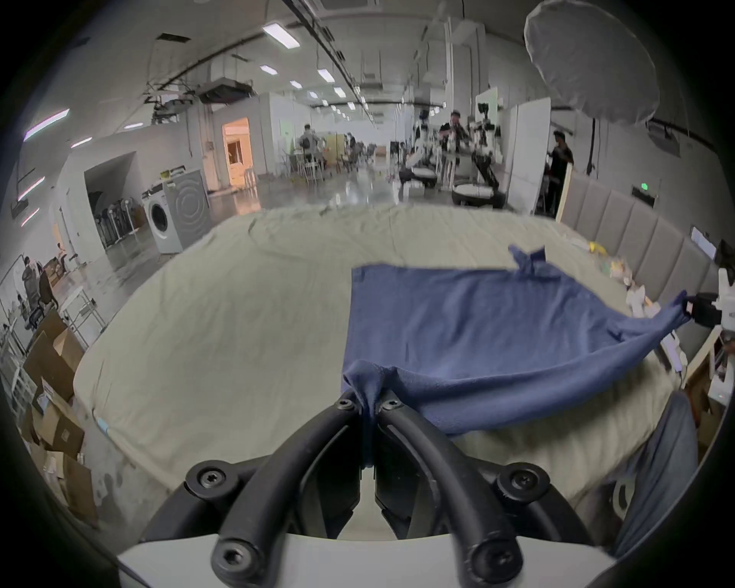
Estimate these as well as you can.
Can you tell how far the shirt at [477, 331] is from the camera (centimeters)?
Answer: 34.9
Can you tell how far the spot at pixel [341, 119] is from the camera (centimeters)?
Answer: 524.1
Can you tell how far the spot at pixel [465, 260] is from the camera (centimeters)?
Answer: 54.8
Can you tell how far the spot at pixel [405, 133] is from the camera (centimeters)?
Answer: 533.8
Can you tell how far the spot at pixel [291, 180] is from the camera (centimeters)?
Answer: 499.2
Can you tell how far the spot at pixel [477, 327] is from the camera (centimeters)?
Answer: 35.5
